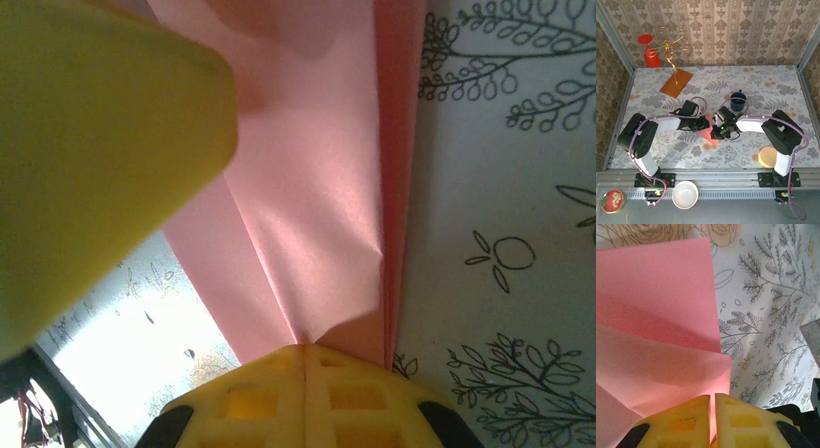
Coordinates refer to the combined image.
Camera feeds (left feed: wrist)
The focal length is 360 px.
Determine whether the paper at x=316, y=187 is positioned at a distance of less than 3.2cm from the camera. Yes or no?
No.

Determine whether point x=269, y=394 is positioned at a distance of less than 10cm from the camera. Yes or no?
Yes.

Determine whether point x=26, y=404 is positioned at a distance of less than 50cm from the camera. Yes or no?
Yes.

